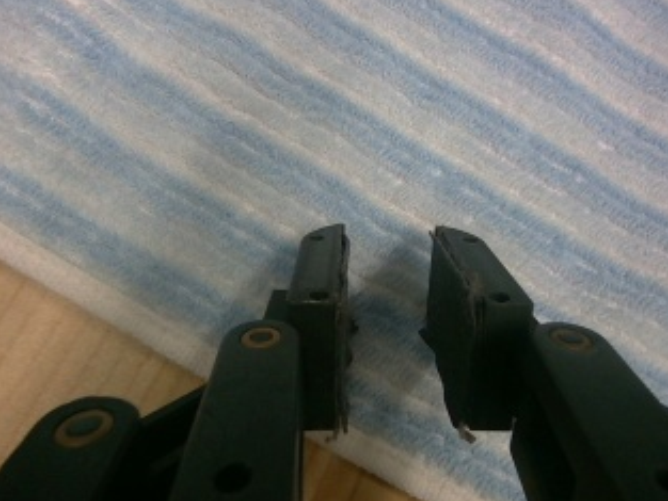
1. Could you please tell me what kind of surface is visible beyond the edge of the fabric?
It is a light brown surface that looks like wood.
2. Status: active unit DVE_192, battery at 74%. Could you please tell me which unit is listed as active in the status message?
The active unit is DVE_192.
3. Let me check the distance from the spot at x=351, y=299 to the towel at pixel x=534, y=124. (in cm) Round it.
8 cm
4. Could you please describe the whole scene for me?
A dark gripper with two jaws reaches over a blue and white striped towel. The towel covers most of the view, and a light wood-like surface shows at the lower left. Nothing is held between the jaws.
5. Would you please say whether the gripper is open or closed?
It is partly open.
